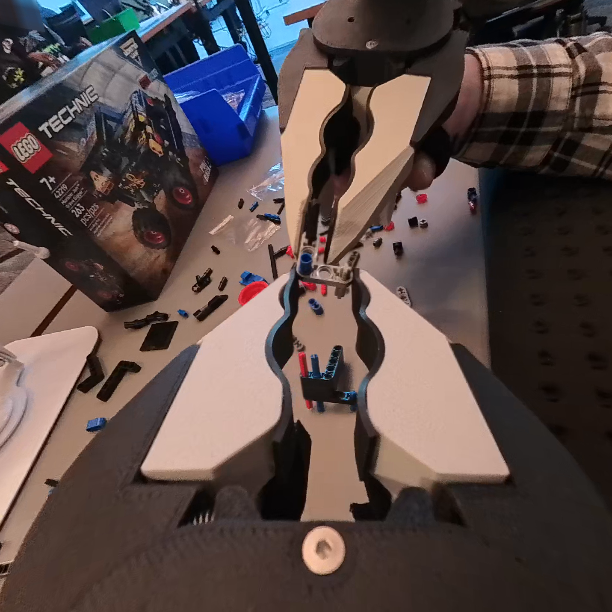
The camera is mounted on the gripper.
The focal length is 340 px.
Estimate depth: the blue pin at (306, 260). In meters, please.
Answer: 0.140
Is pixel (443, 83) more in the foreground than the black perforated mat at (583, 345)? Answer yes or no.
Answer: Yes
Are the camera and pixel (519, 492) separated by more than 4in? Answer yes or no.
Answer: No
